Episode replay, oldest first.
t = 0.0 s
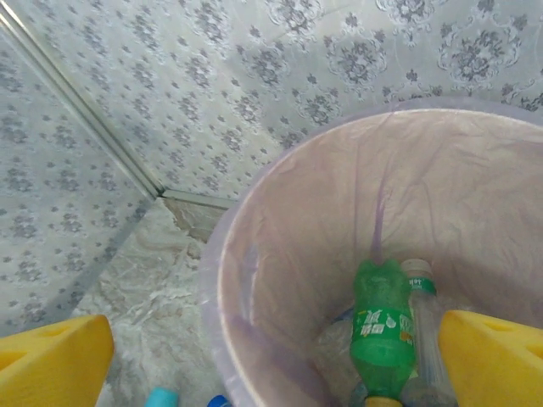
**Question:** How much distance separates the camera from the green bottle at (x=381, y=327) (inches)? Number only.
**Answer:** 12.2

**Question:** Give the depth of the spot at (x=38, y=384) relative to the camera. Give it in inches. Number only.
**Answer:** 2.6

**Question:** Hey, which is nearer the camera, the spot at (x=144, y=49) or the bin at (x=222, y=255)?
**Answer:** bin at (x=222, y=255)

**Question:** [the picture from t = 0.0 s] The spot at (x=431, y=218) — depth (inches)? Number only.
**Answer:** 14.3

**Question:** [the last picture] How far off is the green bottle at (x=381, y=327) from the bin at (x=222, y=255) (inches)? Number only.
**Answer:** 6.8

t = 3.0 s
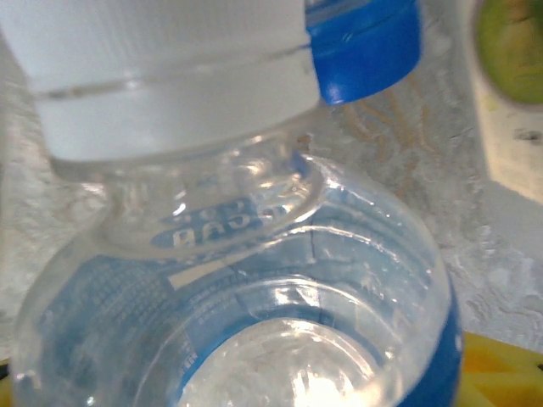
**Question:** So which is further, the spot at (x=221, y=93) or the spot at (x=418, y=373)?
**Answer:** spot at (x=221, y=93)

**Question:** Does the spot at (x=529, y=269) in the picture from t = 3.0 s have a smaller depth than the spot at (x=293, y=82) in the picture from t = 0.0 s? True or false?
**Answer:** true

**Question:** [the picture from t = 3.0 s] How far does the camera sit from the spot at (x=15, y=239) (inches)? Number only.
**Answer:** 3.7

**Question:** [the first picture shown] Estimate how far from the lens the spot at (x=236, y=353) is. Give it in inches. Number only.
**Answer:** 7.8

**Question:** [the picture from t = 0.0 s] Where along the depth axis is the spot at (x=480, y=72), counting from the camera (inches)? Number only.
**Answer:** 12.6

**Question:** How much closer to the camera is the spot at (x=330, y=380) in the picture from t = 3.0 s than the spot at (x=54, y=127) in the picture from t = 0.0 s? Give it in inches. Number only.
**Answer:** 19.5

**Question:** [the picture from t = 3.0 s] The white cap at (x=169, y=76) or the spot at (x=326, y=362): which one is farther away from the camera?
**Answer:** spot at (x=326, y=362)

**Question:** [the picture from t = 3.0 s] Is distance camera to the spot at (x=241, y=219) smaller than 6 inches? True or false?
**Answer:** true

